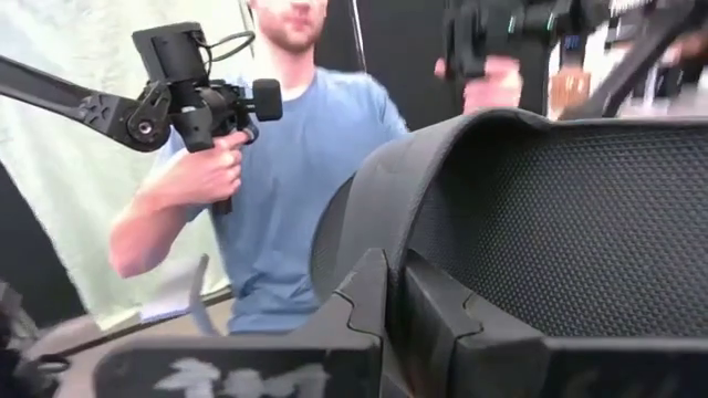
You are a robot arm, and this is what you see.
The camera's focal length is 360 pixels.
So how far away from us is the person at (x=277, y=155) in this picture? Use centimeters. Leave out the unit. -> 62.1
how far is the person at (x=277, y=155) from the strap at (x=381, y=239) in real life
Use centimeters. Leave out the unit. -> 54.1
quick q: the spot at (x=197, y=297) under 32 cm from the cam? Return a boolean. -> false
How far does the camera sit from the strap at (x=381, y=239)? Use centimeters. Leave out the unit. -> 10.7
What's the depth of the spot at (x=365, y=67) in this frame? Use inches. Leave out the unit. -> 73.5
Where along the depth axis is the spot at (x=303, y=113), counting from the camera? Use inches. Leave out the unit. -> 24.5
